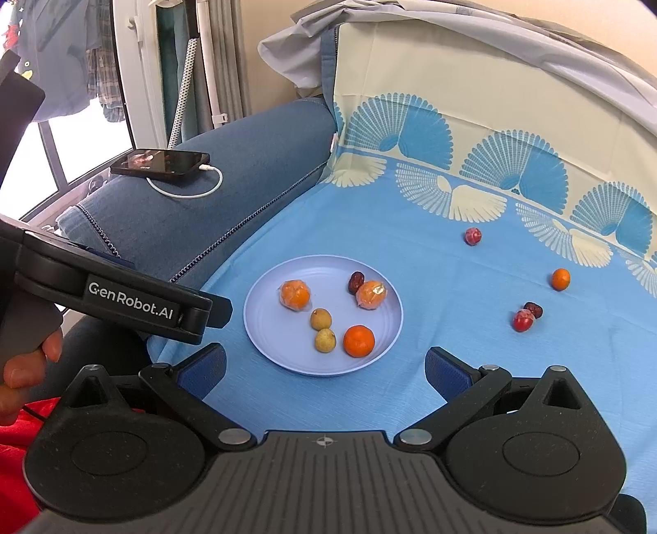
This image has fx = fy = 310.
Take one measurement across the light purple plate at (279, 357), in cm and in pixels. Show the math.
True span ≈ 19.4 cm
Opposite edges: (243, 315), (404, 315)
Span in pixels = 404 - 243 = 161 px
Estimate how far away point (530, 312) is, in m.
0.357
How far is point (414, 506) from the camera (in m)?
0.038
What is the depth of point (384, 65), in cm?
58.4
